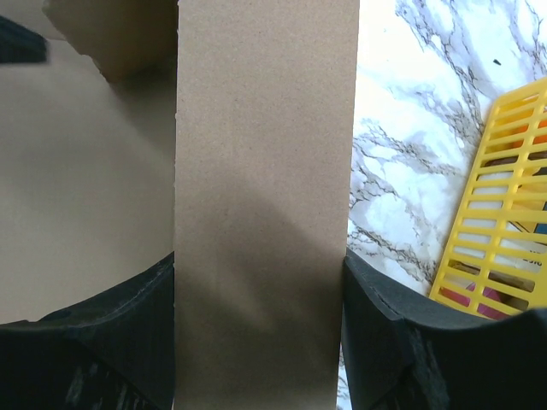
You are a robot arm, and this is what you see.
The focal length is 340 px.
Tell me the distance from the viewpoint to the spot at pixel (502, 186).
[1] 11.8 inches
[2] 24.4 inches
[1]
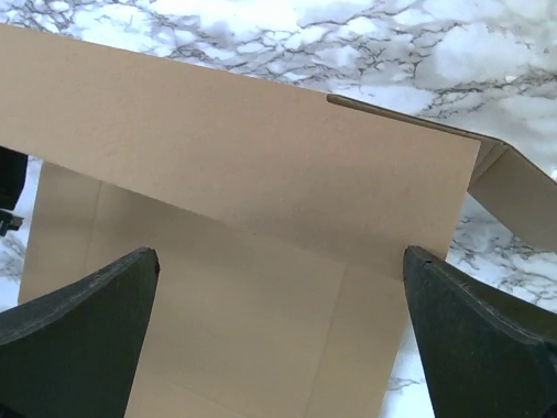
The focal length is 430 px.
Tell me the distance from the viewpoint to the spot at pixel (1, 155).
[1] 24.9 inches
[2] 12.3 inches
[3] 50.7 inches
[2]
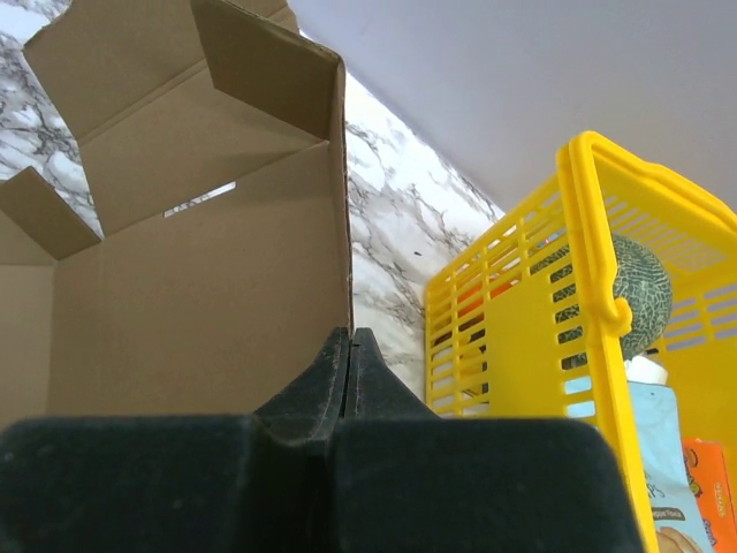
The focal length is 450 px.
Tell me the distance from the viewpoint to the spot at pixel (445, 388).
[1] 32.5 inches
[2] 62.3 inches
[3] 16.9 inches
[4] 119.7 inches
[3]
